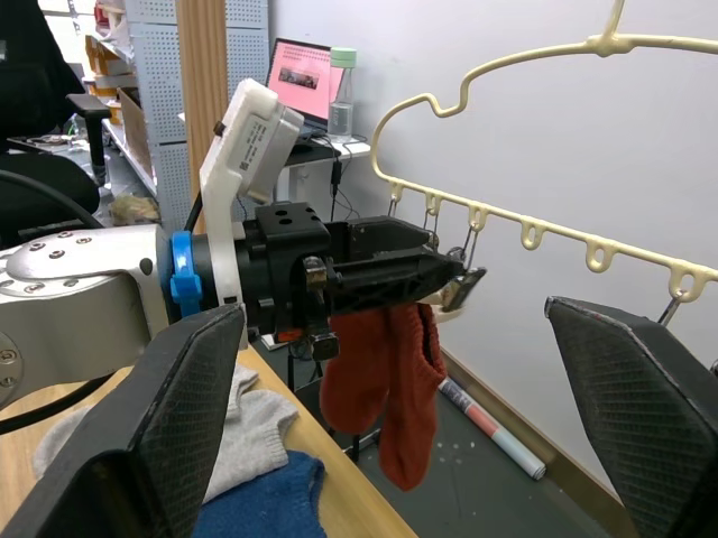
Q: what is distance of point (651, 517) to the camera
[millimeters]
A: about 70 mm
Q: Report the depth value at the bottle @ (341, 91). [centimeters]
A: about 132.6 cm
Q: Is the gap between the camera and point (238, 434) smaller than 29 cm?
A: no
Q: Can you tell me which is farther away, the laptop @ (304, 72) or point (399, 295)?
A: the laptop @ (304, 72)
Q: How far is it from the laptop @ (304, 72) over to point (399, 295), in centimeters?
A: about 134.9 cm
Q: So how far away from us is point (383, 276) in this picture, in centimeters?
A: about 20.5 cm
